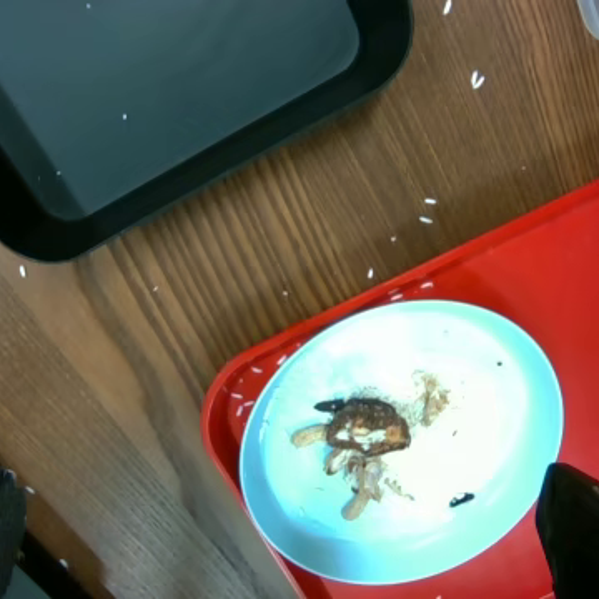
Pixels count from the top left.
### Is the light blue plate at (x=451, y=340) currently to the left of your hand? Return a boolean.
false

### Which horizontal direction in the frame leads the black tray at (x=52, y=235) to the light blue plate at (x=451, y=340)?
right

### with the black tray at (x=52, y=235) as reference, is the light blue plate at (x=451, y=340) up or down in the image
down

